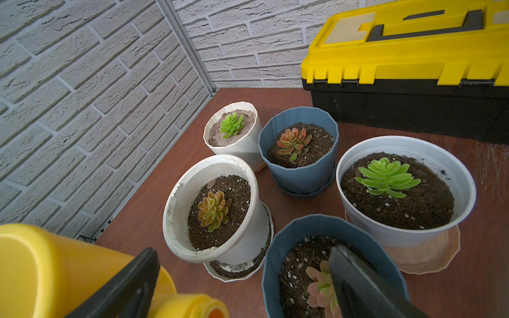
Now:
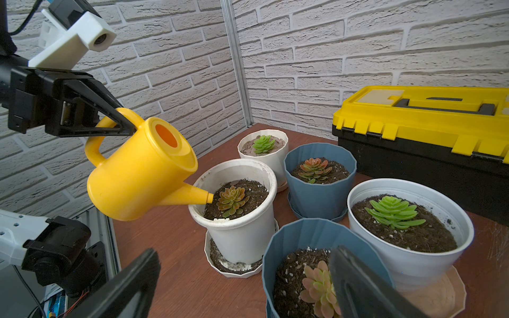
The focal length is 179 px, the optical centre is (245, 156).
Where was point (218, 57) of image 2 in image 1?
[146, 21]
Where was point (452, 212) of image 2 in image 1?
[447, 163]
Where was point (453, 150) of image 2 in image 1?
[439, 82]
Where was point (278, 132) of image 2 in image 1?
[244, 104]
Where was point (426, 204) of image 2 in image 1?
[416, 155]
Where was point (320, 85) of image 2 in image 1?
[277, 27]
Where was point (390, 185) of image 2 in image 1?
[377, 144]
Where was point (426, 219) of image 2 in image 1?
[420, 177]
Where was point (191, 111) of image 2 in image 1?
[138, 101]
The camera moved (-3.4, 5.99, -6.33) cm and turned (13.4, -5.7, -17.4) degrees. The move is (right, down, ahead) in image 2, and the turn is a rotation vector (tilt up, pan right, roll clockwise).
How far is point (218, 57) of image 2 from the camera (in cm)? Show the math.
Match in image 1: (146, 21)
Lens distortion: small, but non-square pixels can throw off triangulation
Estimated depth ≈ 82.6 cm
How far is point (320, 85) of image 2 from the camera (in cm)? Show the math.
Match in image 1: (277, 27)
Lens distortion: small, but non-square pixels can throw off triangulation
Estimated depth ≈ 63.6 cm
